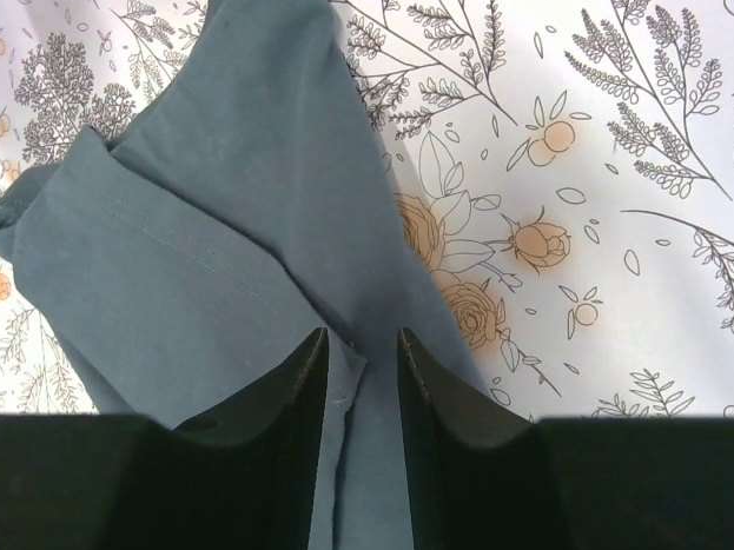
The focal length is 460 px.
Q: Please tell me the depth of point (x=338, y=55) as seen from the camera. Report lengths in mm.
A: 179 mm
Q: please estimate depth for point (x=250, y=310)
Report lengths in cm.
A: 19.6 cm
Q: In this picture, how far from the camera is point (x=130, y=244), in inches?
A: 8.1 in
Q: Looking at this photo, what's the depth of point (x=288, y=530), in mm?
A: 77 mm
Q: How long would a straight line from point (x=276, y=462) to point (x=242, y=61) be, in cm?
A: 16.6 cm
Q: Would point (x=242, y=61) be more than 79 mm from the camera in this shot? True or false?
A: True
